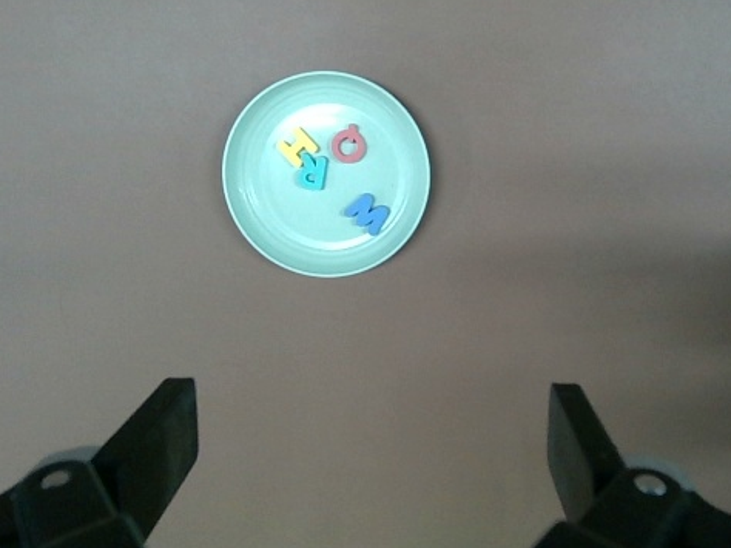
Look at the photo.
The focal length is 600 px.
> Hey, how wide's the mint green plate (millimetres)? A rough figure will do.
200
